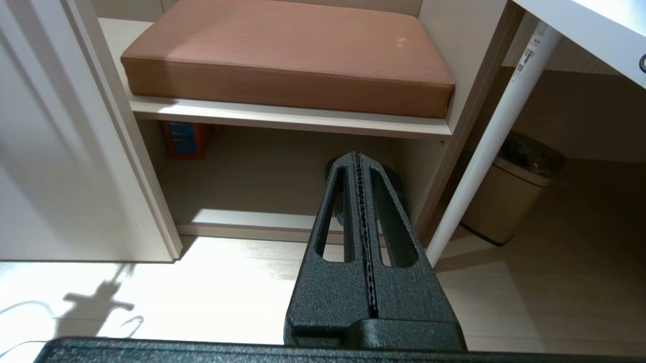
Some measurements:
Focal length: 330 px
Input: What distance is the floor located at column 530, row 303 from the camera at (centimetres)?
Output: around 87.8 cm
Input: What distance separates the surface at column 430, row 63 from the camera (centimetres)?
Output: around 71.2 cm
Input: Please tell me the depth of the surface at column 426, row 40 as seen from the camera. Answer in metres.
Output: around 0.801 m
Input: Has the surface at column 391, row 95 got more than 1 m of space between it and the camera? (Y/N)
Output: N
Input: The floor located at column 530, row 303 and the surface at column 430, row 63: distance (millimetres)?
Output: around 694 mm
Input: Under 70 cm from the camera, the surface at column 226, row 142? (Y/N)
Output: N
